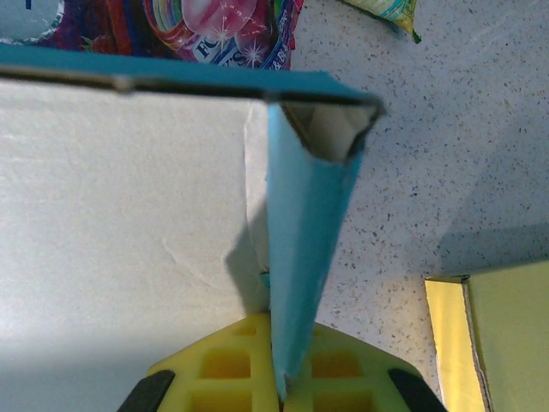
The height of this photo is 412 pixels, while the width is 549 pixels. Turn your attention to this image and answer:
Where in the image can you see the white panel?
(120,215)

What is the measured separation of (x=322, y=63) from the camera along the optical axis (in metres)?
0.209

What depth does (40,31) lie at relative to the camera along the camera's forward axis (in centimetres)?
11.8

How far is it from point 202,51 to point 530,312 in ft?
0.741

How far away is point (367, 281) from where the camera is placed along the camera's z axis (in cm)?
19.5

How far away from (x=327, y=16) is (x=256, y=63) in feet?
0.327

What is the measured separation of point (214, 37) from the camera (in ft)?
0.476

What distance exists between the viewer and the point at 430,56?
0.806 ft

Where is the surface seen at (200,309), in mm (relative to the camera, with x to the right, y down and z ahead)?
(-28, 37, 124)

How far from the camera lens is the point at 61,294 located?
0.120m

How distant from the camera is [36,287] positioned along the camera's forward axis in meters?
0.118

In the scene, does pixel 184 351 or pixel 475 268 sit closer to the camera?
pixel 184 351

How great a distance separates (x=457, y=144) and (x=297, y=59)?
13.2cm

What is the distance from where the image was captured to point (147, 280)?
12.3cm

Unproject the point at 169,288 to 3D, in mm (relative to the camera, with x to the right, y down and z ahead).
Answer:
(-39, 29, 123)

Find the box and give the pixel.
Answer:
[313,206]

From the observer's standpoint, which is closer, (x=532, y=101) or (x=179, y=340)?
(x=179, y=340)

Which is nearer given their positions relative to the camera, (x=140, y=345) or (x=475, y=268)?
(x=140, y=345)

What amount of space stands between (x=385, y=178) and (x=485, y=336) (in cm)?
10.2
